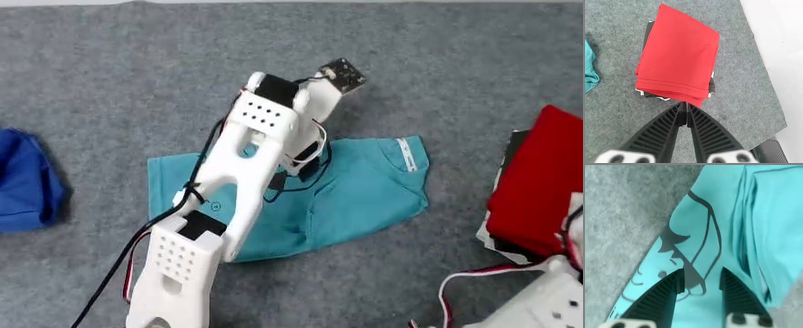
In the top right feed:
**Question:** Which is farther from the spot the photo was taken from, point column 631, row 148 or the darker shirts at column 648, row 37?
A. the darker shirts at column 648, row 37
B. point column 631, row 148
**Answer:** A

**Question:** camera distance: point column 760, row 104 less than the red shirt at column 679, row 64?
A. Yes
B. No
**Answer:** B

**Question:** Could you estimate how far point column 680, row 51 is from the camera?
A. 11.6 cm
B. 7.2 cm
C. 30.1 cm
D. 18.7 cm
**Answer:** C

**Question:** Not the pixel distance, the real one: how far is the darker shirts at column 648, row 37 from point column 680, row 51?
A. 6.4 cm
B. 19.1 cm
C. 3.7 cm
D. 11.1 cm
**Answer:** A

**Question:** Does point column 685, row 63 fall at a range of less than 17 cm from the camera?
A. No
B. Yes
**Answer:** A

